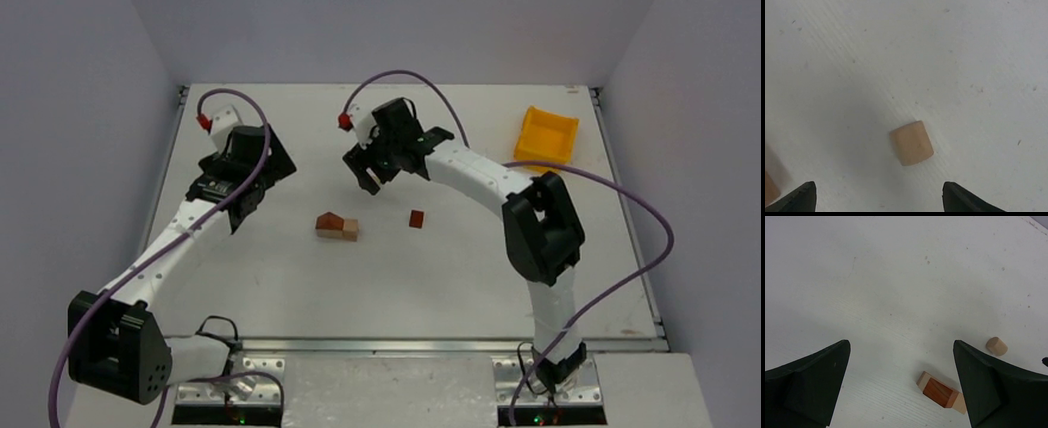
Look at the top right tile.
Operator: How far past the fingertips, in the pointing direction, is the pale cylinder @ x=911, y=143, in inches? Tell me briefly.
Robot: 2.8in.
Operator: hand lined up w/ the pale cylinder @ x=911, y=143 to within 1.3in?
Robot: No.
